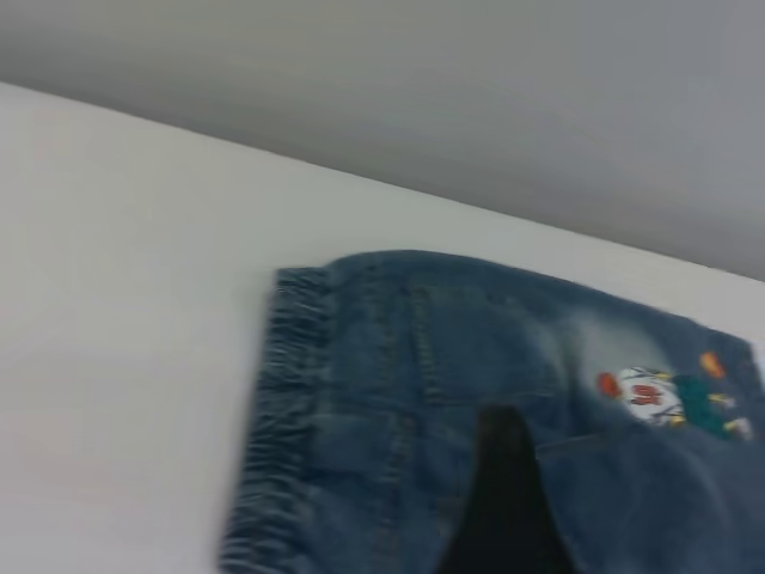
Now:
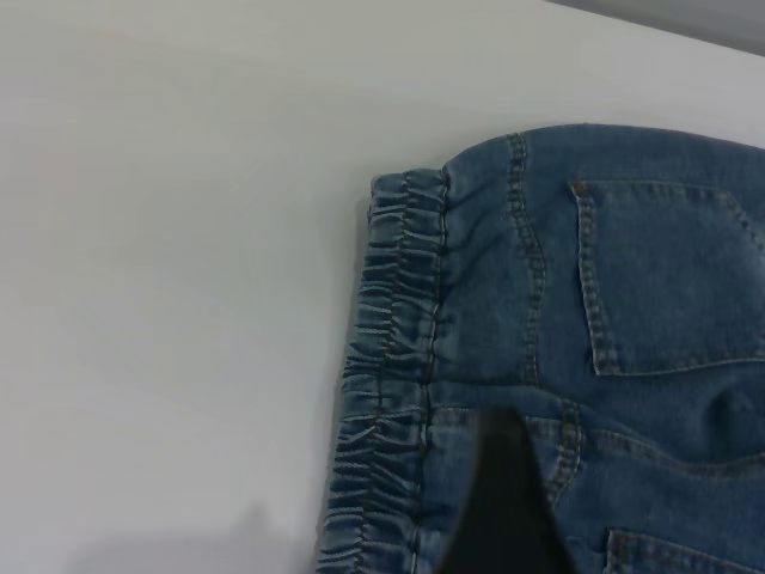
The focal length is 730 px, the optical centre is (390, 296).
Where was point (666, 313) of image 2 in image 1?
[474, 367]
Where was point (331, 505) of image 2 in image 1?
[244, 470]
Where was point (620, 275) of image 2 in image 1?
[443, 342]
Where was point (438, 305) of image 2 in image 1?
[318, 349]
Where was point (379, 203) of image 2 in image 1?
[279, 284]
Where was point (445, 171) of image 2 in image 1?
[325, 269]
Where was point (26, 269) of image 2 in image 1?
[29, 321]
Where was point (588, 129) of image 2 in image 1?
[419, 254]
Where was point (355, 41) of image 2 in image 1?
[263, 197]
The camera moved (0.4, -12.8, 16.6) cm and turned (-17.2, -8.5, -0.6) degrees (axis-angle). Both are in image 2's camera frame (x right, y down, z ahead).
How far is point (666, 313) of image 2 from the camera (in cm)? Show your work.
Same point in image 1: (474, 367)
Lens distortion: small
Corrected for the turn = (474, 367) rotated by (17.2, 8.5, 0.6) degrees = (590, 146)
Shift in y = 146 − 313 = -167 px
Pixels from centre = 146 − 296 = -150 px
Depth = (focal length × move down − pixels from centre × move ahead) / shift = (730 × (-12.8) − (-150) × 16.6) / (-167) = (-9344 − (-2490)) / (-167) = -6854 / (-167) = 41.0 cm
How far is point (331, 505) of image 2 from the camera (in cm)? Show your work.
Same point in image 1: (244, 470)
Lens distortion: small
Corrected for the turn = (244, 470) rotated by (17.2, 8.5, 0.6) degrees = (357, 245)
Shift in y = 245 − 505 = -260 px
Pixels from centre = 245 − 296 = -51 px
Depth = (focal length × move down − pixels from centre × move ahead) / shift = (730 × (-12.8) − (-51) × 16.6) / (-260) = (-9344 − (-846.6)) / (-260) = -8497.4 / (-260) = 32.7 cm
